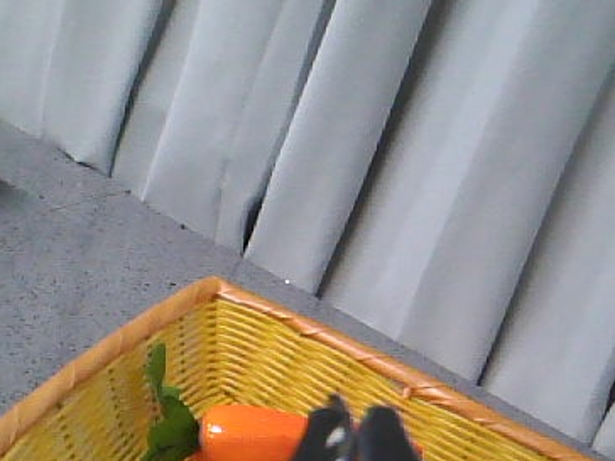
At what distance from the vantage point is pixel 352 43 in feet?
2.179

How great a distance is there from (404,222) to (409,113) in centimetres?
9.2

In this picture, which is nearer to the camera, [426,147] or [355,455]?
[355,455]

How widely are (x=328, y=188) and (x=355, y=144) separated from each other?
45mm

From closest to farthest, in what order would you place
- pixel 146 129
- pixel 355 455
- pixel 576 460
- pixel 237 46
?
pixel 355 455, pixel 576 460, pixel 237 46, pixel 146 129

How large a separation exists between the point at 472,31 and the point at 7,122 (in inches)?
18.35

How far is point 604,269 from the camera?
0.647m

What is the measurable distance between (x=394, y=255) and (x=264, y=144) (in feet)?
0.485

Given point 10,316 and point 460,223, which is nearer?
point 10,316

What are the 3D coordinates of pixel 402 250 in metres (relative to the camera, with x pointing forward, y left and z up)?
(0.705, -0.082, -0.017)

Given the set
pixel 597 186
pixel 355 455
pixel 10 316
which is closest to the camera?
pixel 355 455

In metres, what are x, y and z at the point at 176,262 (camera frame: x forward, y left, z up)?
(0.701, 0.109, -0.027)

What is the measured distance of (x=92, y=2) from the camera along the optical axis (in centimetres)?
76.2

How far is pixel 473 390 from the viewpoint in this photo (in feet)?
2.263

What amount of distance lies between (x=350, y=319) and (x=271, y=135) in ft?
0.576

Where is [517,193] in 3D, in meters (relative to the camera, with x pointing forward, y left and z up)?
(0.653, -0.168, 0.030)

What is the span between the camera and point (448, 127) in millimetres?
675

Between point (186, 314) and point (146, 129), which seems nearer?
point (186, 314)

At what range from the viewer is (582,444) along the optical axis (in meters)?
0.677

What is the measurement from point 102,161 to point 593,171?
45.5 cm

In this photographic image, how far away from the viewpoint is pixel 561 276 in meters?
0.663

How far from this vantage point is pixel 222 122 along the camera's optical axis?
2.353 ft

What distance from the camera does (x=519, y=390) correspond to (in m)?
0.698
